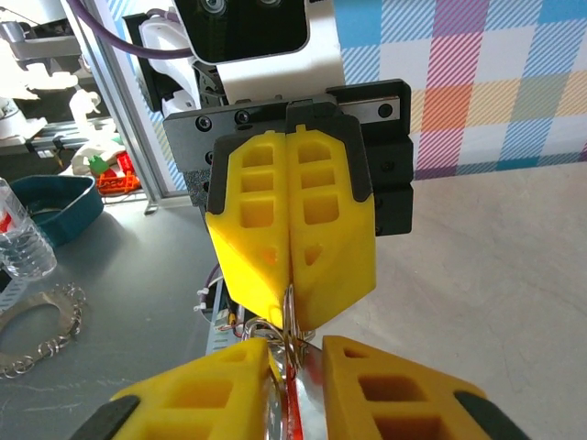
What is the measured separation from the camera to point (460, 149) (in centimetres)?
74.3

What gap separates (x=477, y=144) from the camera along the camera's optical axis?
0.737 metres

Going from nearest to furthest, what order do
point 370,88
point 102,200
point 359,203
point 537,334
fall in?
point 359,203 < point 370,88 < point 537,334 < point 102,200

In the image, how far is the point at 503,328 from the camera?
447mm

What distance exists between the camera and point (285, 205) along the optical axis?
10.5 centimetres

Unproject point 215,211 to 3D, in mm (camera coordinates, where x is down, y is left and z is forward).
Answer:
(-3, 22, 107)

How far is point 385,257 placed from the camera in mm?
565

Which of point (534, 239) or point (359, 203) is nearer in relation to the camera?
point (359, 203)

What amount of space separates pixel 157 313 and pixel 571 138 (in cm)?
86.1

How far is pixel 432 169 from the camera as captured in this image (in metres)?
0.772

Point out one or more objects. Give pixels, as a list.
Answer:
- key (293, 412)
- keyring (290, 321)

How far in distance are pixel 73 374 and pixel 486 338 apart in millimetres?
525

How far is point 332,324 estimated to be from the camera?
1.582 feet

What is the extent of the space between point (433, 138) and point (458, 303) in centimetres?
37.4

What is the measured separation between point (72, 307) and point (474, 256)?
2.027ft

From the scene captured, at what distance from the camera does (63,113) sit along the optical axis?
1126 mm

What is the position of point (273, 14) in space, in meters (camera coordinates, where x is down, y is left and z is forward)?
(-0.072, 0.005, 0.124)
